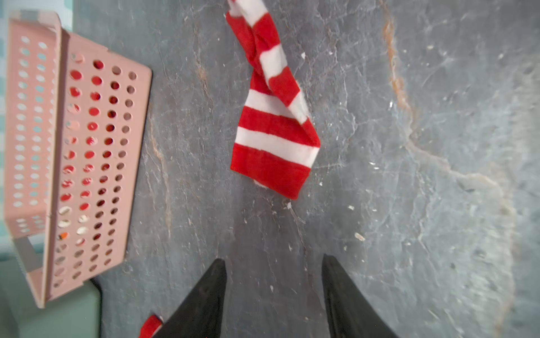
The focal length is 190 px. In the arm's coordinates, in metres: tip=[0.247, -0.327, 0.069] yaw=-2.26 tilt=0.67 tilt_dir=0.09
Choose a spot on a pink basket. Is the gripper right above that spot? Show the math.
Pink basket: pixel (77, 101)
Going straight down, the gripper lands at: (309, 232)
Error right in the image ≈ -0.206 m
Error up in the image ≈ 0.107 m
Image right, in the arm's axes = (cos(yaw), sin(yaw)) = (cos(-2.26), sin(-2.26)) = (-0.636, -0.772)
Image up, in the arm's axes = (-sin(yaw), cos(yaw)) = (0.772, -0.636)
Move = error right × image right + error up × image up = -0.206 × (-0.636, -0.772) + 0.107 × (0.772, -0.636) = (0.214, 0.091) m
New position = tip + move = (0.247, -0.327) + (0.214, 0.091) = (0.461, -0.236) m
Length of the move = √(0.214² + 0.091²) = 0.233 m
Lined up (within 0.02 m)? 0.233 ≥ 0.02, so no
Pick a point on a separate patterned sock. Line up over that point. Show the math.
Separate patterned sock: pixel (276, 143)
Going straight down, the gripper lands at: (309, 232)
Error right in the image ≈ -0.023 m
Error up in the image ≈ 0.065 m
Image right, in the arm's axes = (cos(yaw), sin(yaw)) = (cos(-2.26), sin(-2.26)) = (-0.636, -0.772)
Image up, in the arm's axes = (-sin(yaw), cos(yaw)) = (0.772, -0.636)
Move = error right × image right + error up × image up = -0.023 × (-0.636, -0.772) + 0.065 × (0.772, -0.636) = (0.065, -0.024) m
New position = tip + move = (0.247, -0.327) + (0.065, -0.024) = (0.312, -0.351) m
Length of the move = √(0.065² + (-0.024)²) = 0.069 m
Lined up to begin with (within 0.02 m)? 0.069 ≥ 0.02, so no
